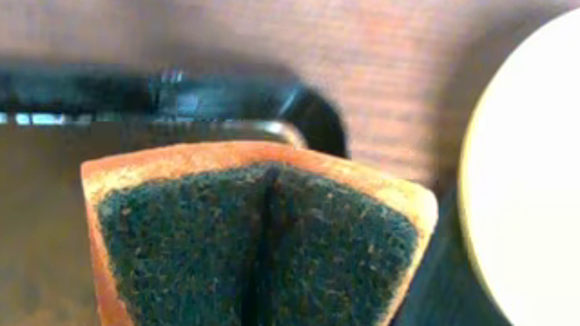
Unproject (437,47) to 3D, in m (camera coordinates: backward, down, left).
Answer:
(-0.351, -0.065, -0.083)

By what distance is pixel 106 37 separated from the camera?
0.291 m

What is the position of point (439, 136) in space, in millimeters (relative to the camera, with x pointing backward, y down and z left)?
(-335, -14, -81)

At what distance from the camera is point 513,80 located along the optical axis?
0.994ft

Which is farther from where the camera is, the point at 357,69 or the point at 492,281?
the point at 357,69

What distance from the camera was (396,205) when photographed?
3.28 inches

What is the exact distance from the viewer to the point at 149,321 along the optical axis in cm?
7.8

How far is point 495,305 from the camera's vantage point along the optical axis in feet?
1.023

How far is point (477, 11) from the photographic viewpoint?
1.206 ft

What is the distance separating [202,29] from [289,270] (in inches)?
9.69

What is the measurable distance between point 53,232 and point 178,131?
76 millimetres

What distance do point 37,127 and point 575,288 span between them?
0.925 ft

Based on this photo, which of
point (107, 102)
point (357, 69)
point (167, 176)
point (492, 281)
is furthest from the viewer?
point (357, 69)

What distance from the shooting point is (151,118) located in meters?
0.279

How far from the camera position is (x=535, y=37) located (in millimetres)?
307

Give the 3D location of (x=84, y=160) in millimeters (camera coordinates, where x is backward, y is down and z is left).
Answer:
(-267, -1, 96)

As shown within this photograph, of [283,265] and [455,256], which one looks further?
[455,256]

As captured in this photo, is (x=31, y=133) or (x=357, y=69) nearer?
(x=31, y=133)

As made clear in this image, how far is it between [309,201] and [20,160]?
8.51 inches

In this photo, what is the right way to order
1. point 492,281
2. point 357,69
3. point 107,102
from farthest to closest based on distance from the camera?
point 357,69, point 492,281, point 107,102

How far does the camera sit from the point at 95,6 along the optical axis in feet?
0.965

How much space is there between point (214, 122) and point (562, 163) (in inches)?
7.29

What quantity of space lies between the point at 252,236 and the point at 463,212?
23.5 cm
